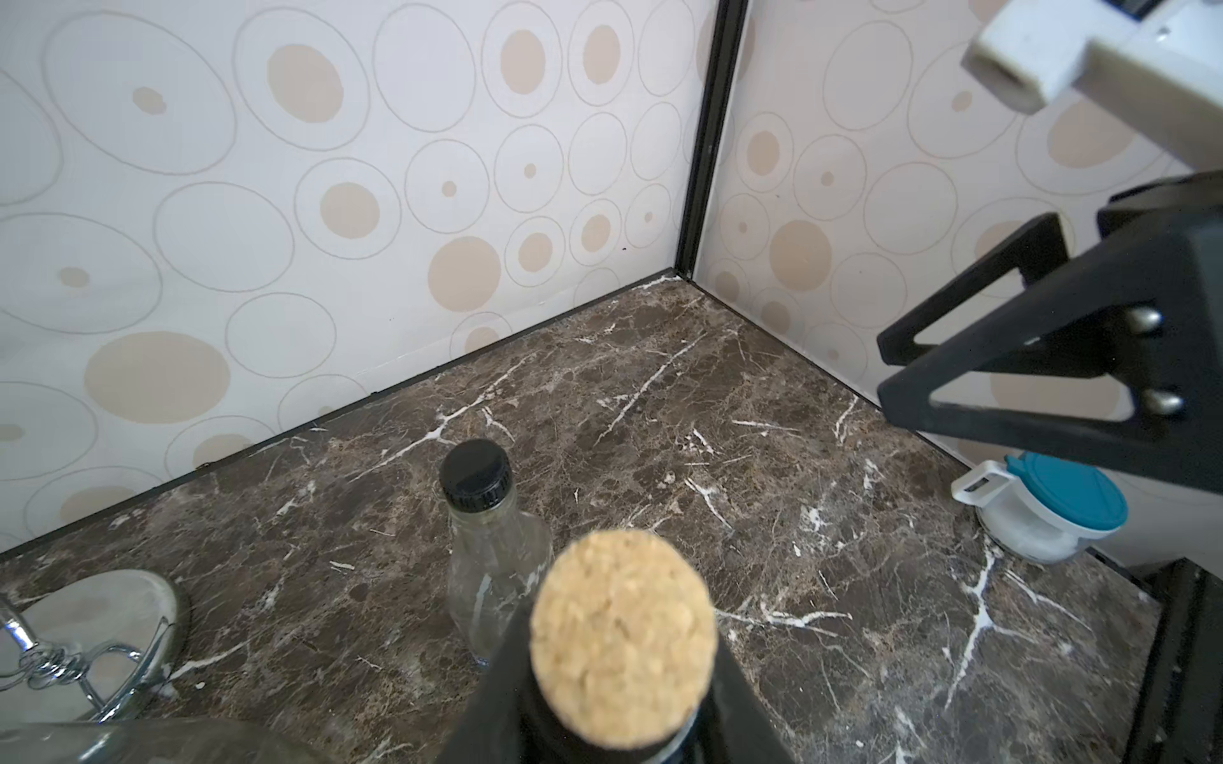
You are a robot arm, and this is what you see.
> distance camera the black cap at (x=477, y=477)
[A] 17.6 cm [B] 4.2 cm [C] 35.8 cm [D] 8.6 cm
A
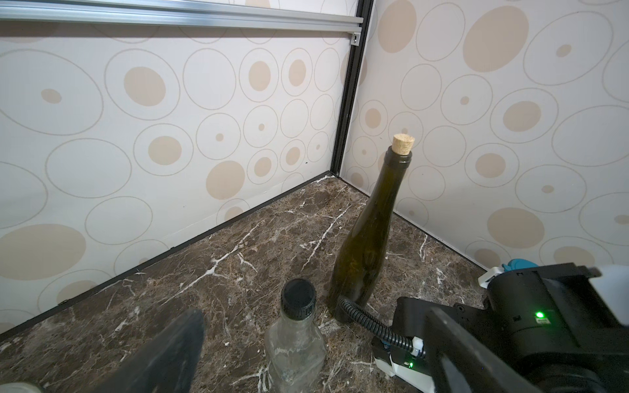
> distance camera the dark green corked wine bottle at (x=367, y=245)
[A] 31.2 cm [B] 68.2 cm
A
